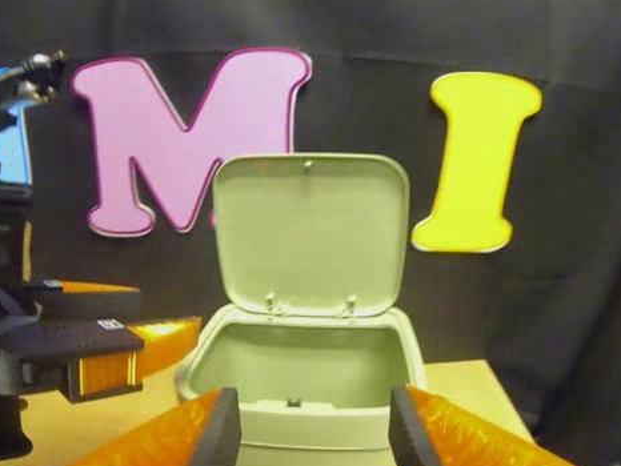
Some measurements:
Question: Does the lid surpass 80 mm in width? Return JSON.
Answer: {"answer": true}

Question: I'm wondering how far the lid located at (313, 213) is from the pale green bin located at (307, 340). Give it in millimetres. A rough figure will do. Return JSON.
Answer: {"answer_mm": 171}

